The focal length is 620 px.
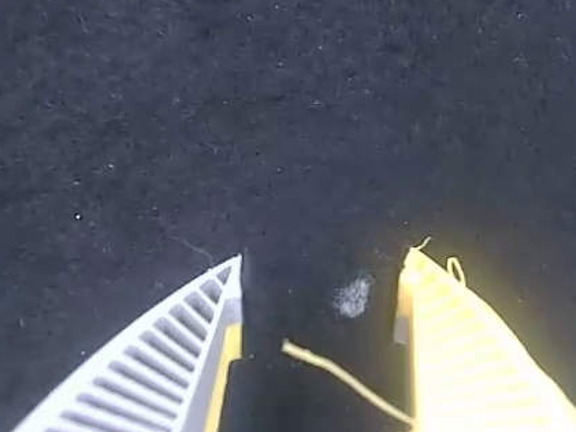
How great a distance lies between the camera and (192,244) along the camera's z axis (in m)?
0.16

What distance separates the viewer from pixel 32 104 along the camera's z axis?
153mm

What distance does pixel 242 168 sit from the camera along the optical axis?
16.8 centimetres

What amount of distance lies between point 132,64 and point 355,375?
10.3cm

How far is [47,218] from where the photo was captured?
0.15 m

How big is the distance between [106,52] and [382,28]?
0.08 meters

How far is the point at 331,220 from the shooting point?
17.5 cm

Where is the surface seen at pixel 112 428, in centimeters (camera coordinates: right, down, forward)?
(-2.4, 2.9, 8.8)

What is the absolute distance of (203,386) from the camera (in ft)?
0.33

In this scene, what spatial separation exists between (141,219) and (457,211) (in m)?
0.09

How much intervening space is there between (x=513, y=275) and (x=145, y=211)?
113mm

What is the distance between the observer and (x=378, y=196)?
180 millimetres

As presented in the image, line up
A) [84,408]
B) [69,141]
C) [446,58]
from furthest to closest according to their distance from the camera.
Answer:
[446,58] → [69,141] → [84,408]

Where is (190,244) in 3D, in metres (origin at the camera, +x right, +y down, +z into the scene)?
(-0.025, 0.007, 0.163)

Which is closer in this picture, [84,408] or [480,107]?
[84,408]

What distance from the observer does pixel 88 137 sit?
15.6 centimetres

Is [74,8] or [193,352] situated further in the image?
[74,8]

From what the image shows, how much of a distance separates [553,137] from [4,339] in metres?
0.17

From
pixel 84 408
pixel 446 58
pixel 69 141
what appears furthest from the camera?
pixel 446 58

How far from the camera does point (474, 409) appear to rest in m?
0.09

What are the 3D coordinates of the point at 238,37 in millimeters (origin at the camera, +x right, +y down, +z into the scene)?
(-13, -49, 169)

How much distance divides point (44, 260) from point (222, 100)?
6.0 cm

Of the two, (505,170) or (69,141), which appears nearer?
(69,141)
